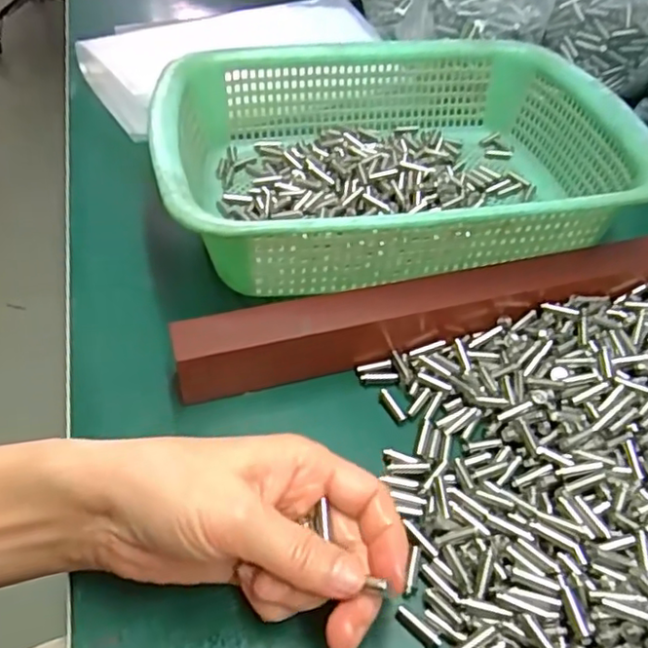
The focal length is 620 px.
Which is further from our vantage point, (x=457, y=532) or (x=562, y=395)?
(x=562, y=395)

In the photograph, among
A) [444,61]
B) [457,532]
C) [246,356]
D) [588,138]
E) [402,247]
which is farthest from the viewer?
[444,61]

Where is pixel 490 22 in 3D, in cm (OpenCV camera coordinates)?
(14.1, -25.5, 51.6)

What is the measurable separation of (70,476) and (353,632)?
115 mm

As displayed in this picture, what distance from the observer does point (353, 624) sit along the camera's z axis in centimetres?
21.6

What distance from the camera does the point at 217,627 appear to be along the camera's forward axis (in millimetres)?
259

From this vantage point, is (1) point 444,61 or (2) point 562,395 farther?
(1) point 444,61

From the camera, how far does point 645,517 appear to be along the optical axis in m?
0.267

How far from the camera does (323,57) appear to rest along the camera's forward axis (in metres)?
0.465

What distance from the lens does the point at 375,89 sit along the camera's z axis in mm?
485

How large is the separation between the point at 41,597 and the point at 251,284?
1.039 feet

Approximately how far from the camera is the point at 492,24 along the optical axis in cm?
51.7

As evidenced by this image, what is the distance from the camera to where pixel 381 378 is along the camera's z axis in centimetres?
34.3

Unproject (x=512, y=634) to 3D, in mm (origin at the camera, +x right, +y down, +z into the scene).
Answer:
(75, 124, 247)

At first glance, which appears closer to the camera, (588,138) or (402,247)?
(402,247)

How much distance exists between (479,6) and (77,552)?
0.508 metres

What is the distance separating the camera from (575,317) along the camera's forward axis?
0.353 metres

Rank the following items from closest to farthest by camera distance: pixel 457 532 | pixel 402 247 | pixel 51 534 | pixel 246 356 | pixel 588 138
pixel 51 534 → pixel 457 532 → pixel 246 356 → pixel 402 247 → pixel 588 138

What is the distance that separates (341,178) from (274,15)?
0.276 meters

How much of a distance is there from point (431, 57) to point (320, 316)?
0.267 m

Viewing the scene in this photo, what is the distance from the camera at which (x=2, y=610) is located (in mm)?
474

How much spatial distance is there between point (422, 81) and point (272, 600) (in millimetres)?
400

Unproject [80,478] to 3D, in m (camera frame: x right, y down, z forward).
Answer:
(-0.089, 0.056, 0.229)
